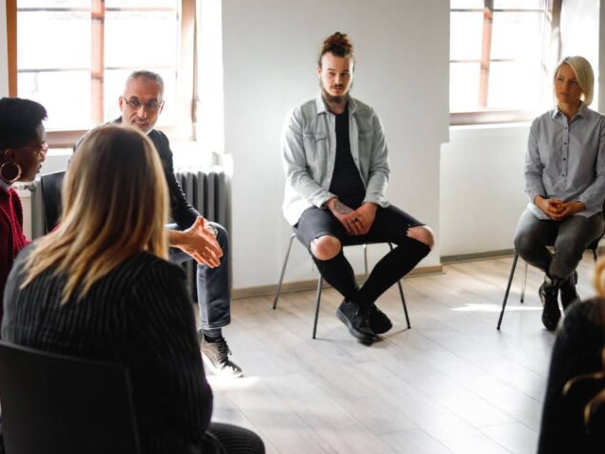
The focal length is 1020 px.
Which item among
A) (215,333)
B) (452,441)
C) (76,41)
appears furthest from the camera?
(76,41)

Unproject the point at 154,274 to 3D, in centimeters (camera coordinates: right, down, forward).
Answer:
(-27, 9, 188)

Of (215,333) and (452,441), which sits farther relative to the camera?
(215,333)

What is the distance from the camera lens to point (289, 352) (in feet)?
15.0

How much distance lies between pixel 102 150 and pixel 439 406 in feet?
7.56

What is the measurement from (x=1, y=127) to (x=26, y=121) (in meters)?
0.07

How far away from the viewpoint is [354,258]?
19.0ft

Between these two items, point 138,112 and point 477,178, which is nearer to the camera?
point 138,112

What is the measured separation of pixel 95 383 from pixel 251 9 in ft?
12.5

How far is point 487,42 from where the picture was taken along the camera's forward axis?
6.41 metres

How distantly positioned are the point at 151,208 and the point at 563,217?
331 centimetres

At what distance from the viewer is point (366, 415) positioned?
380 centimetres

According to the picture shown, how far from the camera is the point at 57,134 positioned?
5321mm

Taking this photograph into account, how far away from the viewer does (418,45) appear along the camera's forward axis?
581 centimetres

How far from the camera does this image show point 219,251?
3.78m

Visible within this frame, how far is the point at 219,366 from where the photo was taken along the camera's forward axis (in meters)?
4.28

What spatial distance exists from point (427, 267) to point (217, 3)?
6.41ft

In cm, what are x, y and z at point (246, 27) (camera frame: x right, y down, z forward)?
(-29, -104, 534)

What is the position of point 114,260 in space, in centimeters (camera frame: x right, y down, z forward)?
(-36, 6, 191)

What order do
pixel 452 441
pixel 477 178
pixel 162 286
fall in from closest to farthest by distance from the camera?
pixel 162 286 < pixel 452 441 < pixel 477 178

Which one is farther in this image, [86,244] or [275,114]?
[275,114]

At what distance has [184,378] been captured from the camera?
6.21ft

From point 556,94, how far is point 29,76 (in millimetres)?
2661
